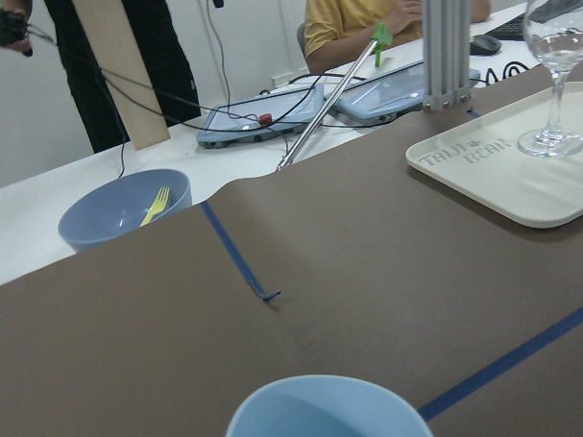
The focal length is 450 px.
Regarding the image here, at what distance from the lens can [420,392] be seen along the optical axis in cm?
30.3

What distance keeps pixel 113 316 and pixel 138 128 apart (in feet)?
2.43

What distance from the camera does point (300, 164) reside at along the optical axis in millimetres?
626

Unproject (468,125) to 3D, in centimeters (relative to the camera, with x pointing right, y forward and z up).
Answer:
(23.3, 58.9, 12.3)

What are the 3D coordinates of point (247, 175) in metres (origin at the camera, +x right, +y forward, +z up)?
(-0.085, 0.866, 0.084)

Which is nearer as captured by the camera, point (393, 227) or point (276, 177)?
point (393, 227)

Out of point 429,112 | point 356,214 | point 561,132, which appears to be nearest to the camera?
point 356,214

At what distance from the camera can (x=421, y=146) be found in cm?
56.9

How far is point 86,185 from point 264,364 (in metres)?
0.80

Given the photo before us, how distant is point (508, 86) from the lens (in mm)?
692

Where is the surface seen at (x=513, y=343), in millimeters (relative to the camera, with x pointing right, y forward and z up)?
(159, 318, -89)

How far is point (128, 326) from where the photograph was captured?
422mm

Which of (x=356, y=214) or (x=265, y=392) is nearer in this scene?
(x=265, y=392)

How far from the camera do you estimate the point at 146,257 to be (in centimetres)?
51.3

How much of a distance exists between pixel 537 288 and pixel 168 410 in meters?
0.30

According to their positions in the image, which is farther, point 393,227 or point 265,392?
point 393,227

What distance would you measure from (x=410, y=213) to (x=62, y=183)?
0.86 meters

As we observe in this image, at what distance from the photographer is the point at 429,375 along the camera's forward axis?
1.024ft

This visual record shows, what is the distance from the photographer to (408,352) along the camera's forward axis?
0.33 m

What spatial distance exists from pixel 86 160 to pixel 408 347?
1.02 meters

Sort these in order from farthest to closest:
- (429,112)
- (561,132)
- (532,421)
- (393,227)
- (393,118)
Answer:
(393,118)
(429,112)
(561,132)
(393,227)
(532,421)

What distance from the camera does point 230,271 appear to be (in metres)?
0.46

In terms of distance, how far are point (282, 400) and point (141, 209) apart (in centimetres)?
59.9
